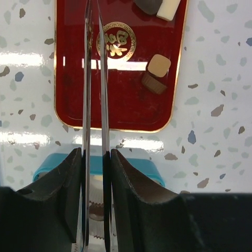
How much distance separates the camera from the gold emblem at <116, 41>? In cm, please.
29 centimetres
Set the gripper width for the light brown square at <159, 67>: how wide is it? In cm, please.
3 centimetres
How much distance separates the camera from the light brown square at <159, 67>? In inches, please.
11 inches
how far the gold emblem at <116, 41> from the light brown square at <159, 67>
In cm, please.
7 centimetres
